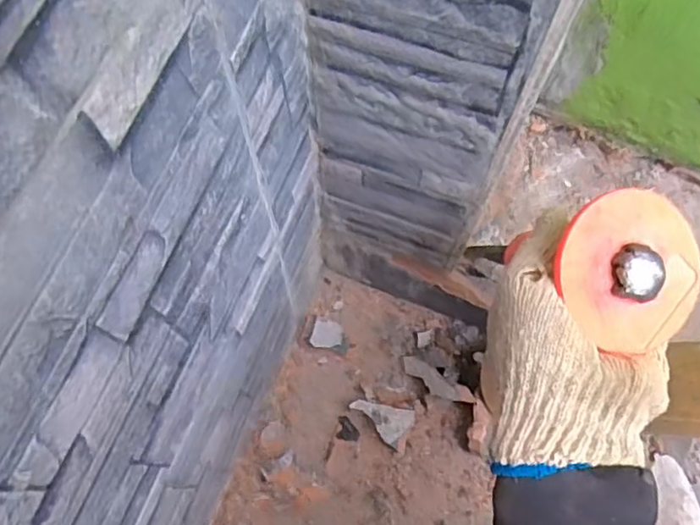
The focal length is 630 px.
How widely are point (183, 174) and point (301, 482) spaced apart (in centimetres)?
35.9

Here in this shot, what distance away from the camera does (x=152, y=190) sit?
0.593 feet

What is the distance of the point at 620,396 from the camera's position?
276 mm

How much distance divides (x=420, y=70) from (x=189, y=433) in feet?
0.684

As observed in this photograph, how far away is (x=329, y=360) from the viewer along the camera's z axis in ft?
1.713

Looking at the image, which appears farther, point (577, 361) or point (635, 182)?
point (635, 182)

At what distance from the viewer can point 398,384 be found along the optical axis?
1.702 ft

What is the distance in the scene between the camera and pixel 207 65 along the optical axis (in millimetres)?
186

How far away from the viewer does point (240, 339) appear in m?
0.341

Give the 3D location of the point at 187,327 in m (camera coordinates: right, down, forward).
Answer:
(-0.066, 0.026, 0.252)

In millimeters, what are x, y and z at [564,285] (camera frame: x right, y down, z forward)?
(98, 11, 291)

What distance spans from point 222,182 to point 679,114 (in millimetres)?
344

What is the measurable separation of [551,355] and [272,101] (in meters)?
0.162

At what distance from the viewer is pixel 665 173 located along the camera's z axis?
1.587ft

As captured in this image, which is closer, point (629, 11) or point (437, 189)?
point (437, 189)

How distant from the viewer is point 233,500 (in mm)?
488

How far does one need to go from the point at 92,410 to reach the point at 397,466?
1.131ft

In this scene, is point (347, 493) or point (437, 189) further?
point (347, 493)

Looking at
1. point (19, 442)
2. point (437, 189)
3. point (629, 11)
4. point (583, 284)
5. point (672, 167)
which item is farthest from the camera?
point (672, 167)

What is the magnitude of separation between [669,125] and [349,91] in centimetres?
27.2

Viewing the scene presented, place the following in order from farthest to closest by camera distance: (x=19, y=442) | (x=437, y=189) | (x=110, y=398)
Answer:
(x=437, y=189) > (x=110, y=398) > (x=19, y=442)

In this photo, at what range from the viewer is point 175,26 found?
16.0cm

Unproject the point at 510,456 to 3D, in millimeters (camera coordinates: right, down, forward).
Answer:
(70, 85, 276)
